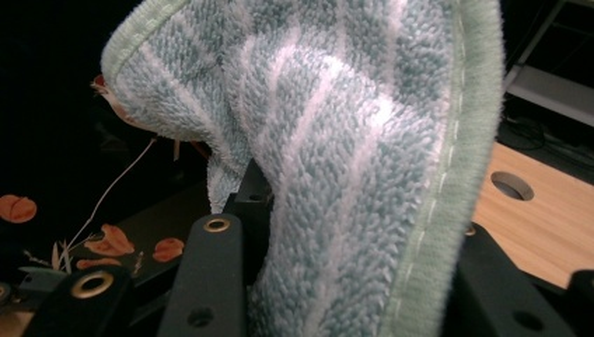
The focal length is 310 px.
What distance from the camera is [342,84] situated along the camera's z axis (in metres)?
0.068

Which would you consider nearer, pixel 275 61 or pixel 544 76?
pixel 275 61

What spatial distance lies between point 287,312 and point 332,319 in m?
0.012

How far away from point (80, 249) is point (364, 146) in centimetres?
16.5

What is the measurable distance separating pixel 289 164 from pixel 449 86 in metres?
0.037

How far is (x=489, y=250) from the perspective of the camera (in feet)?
0.223

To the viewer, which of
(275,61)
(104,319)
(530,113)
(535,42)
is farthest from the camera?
(530,113)

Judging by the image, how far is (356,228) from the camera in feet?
0.200

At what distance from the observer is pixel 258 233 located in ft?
0.272

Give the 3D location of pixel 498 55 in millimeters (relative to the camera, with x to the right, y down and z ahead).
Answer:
(36, -20, 54)

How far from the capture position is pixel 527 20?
1323mm

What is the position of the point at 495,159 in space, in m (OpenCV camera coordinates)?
(0.269, -0.014, 0.407)

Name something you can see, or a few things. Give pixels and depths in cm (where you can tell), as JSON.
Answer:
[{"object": "towel", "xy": [336, 141], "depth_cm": 6.6}, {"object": "flowered plate", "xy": [70, 232]}]

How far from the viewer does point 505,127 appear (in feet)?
5.509

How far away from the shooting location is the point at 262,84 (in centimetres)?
8.0

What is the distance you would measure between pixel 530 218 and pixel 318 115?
1.225 ft

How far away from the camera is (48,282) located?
0.506 ft

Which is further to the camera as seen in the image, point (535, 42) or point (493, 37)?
point (535, 42)
